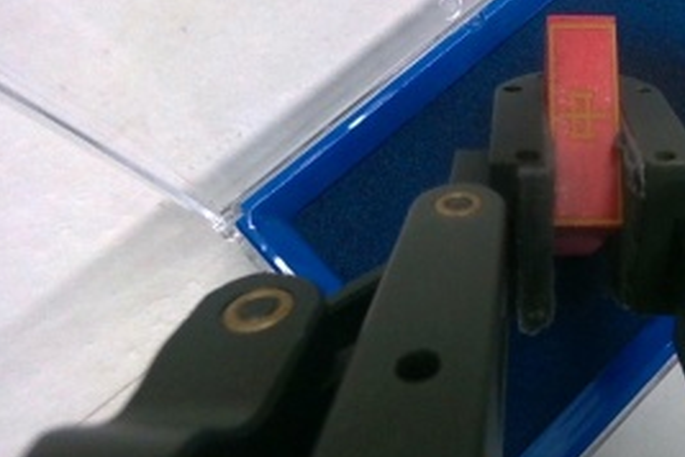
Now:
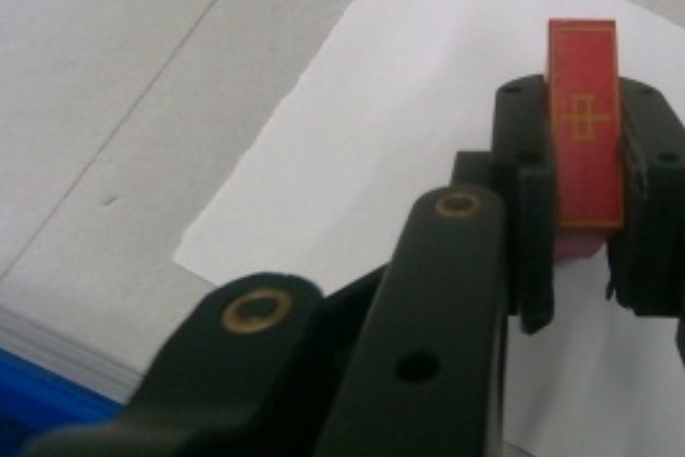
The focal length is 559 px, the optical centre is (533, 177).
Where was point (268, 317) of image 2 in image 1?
on the gripper
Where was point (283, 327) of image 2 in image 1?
on the gripper
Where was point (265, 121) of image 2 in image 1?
out of view
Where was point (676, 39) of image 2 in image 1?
out of view
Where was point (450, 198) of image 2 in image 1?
on the gripper
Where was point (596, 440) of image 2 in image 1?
out of view
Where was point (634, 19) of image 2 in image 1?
out of view
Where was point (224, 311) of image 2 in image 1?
on the gripper
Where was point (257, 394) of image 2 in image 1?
on the gripper
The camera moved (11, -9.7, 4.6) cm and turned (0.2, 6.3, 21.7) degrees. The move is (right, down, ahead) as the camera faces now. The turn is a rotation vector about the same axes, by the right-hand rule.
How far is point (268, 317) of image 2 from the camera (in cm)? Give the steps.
Same point in image 1: it moves with the camera, so can't triangulate
Depth by eye: about 5.7 cm
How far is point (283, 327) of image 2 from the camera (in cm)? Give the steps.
Same point in image 1: it moves with the camera, so can't triangulate
Depth by eye: about 5.5 cm
